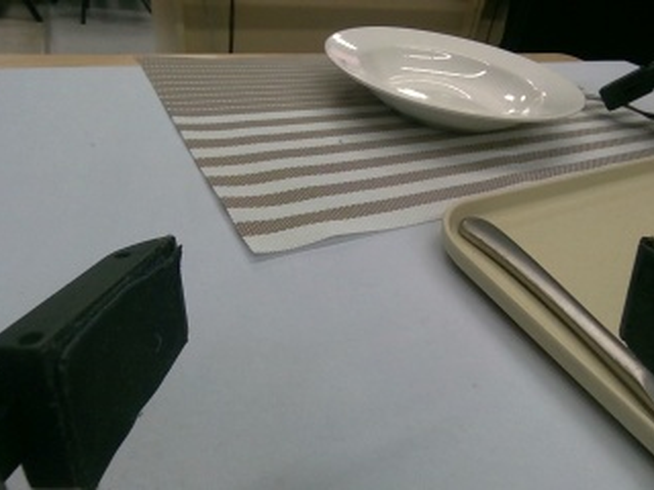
Operator: farther from camera: the knife at (x=579, y=329) or the surface at (x=393, y=172)?
Robot: the surface at (x=393, y=172)
Operator: Tell me the distance from the camera to the plate at (x=454, y=76).
Robot: approx. 41.8 cm
Operator: How much distance separates the camera from the surface at (x=362, y=113)?
Robot: approx. 34.4 cm
Operator: What is the depth value of the surface at (x=644, y=47)?
Robot: approx. 117.4 cm
Operator: Estimate how far the knife at (x=579, y=329) lies from the plate at (x=454, y=76) in the physical scene.
Robot: approx. 31.3 cm
Operator: Next: the surface at (x=201, y=39) or the surface at (x=272, y=344), which is closer to the camera?
Robot: the surface at (x=272, y=344)
